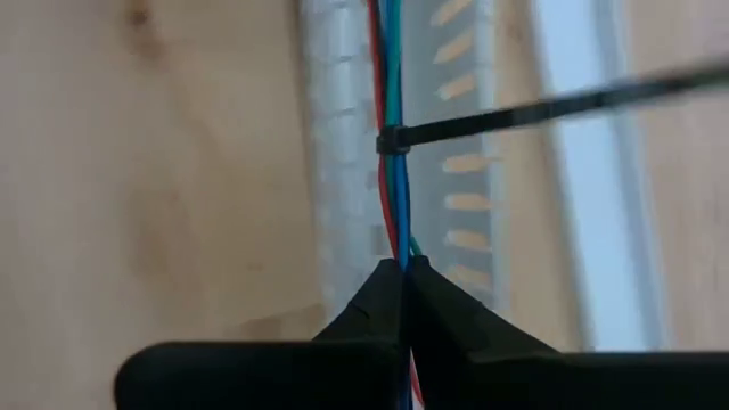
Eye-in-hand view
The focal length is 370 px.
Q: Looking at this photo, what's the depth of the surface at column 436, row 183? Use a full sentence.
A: The surface at column 436, row 183 is at a depth of 16.1 centimetres.
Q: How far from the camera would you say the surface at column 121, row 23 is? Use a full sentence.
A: The depth at the surface at column 121, row 23 is 12.0 centimetres.
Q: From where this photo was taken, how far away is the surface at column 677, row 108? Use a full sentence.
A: The surface at column 677, row 108 lies at roughly 20.3 centimetres from the camera.
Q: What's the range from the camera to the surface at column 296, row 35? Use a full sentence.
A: The depth at the surface at column 296, row 35 is 13.7 centimetres.
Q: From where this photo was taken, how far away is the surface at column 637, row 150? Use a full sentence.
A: The camera sees the surface at column 637, row 150 at a depth of 19.5 centimetres.
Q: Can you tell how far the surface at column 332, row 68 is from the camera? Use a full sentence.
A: The distance between the camera and the surface at column 332, row 68 comes out to 14.1 centimetres.
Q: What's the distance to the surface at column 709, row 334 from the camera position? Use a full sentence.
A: The z-distance from the camera to the surface at column 709, row 334 is 22.1 centimetres.
